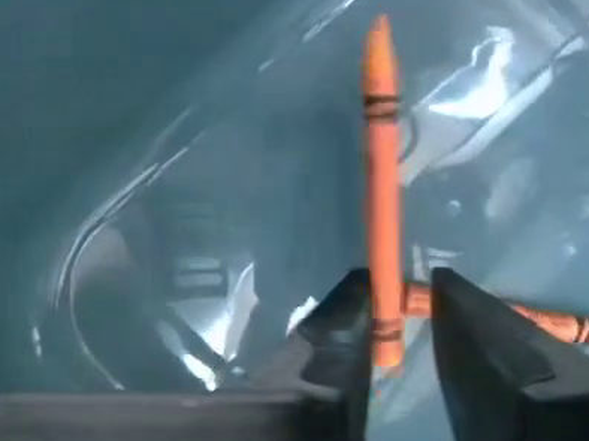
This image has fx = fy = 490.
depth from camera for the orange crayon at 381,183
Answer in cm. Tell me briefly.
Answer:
10.5 centimetres, roughly.
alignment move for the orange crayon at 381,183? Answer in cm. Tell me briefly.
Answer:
Move the gripper 0.5 centimetres to the left and 2.5 centimetres up.
